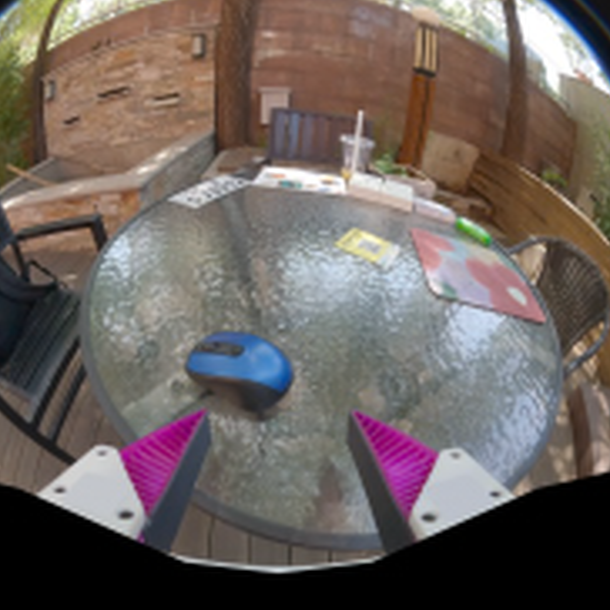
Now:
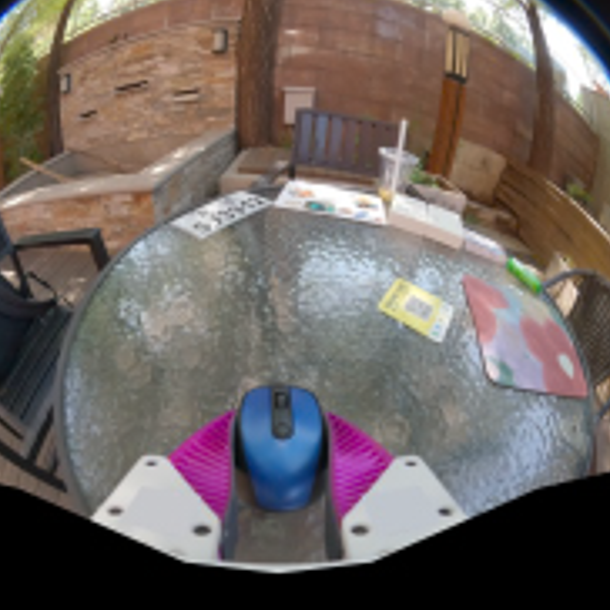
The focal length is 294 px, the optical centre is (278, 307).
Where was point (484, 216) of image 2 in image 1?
[458, 205]
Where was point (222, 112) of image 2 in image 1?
[201, 115]
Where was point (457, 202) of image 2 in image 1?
[426, 189]
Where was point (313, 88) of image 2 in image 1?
[288, 89]
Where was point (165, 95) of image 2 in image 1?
[146, 100]
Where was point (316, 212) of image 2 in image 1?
[287, 189]
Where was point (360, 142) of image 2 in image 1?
[330, 137]
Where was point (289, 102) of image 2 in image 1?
[266, 102]
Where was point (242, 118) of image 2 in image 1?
[220, 120]
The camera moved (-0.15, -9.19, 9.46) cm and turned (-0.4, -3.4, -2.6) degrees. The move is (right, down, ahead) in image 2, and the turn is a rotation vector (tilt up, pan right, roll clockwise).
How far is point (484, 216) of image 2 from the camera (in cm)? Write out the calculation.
In image 1: (458, 205)
Lens distortion: too large to triangulate
Depth by eye ~ 241.3 cm
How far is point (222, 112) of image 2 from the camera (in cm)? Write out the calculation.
In image 1: (201, 115)
Lens distortion: too large to triangulate
Depth by eye ~ 260.0 cm
